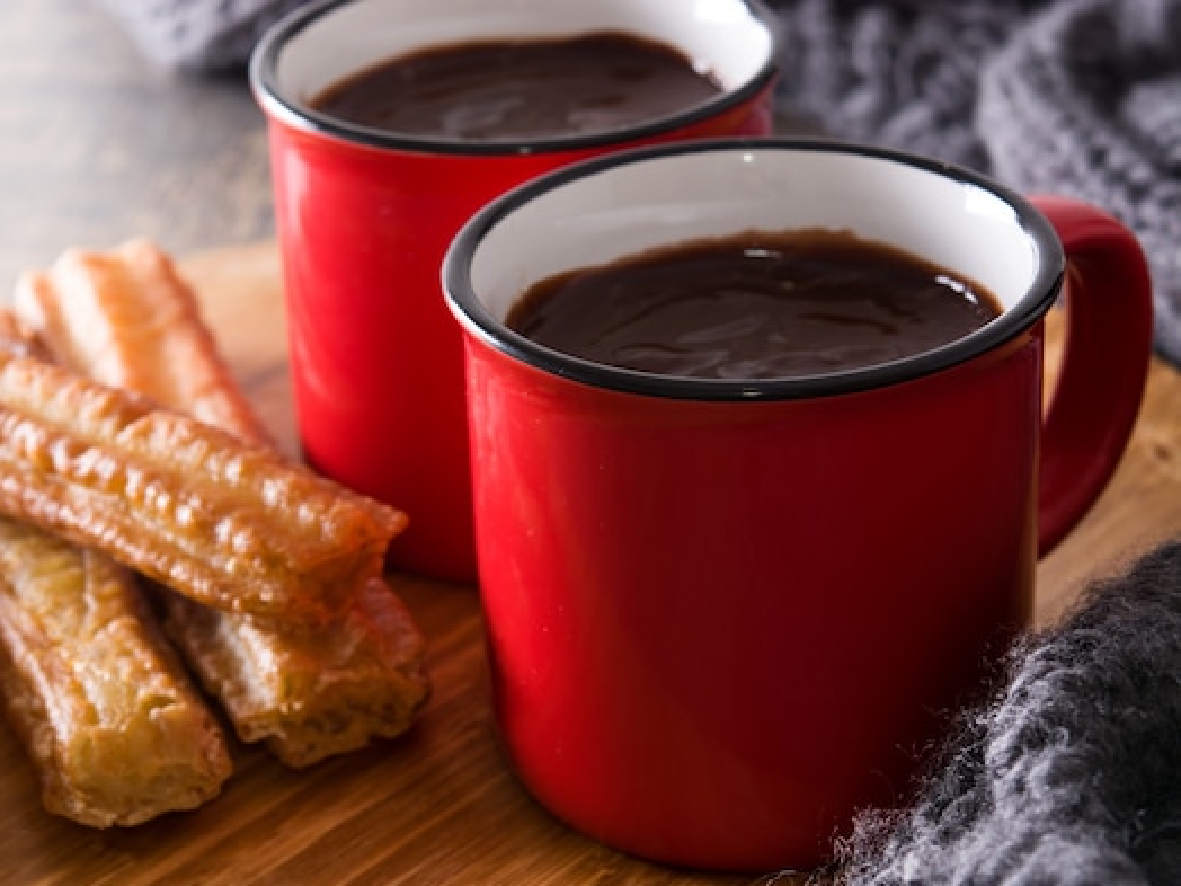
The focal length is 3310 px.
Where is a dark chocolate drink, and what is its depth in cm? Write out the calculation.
Pixel: (756, 307)
Endpoints: (508, 321), (995, 303)
Apparent span = sqrt((995 - 508)^2 + (321 - 303)^2) = 487 px
Actual span: about 7.0 cm
Distance from the camera = focal length * actual span / apparent span = 3310 * 7.0 / 487 = 47.6 cm
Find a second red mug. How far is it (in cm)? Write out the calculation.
Pixel: (776, 499)
Endpoints: (553, 810), (999, 188)
Apparent span = sqrt((999 - 553)^2 + (810 - 188)^2) = 765 px
Actual span: about 10.5 cm
Distance from the camera = focal length * actual span / apparent span = 3310 * 10.5 / 765 = 45.4 cm
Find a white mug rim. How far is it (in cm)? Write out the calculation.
Pixel: (749, 386)
Endpoints: (442, 287), (1060, 282)
Apparent span = sqrt((1060 - 442)^2 + (287 - 282)^2) = 618 px
Actual span: about 8.2 cm
Distance from the camera = focal length * actual span / apparent span = 3310 * 8.2 / 618 = 43.9 cm
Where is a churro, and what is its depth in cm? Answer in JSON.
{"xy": [77, 663], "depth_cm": 49.2}
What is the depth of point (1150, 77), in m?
0.647
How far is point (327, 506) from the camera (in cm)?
49.2
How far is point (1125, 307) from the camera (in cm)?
49.5
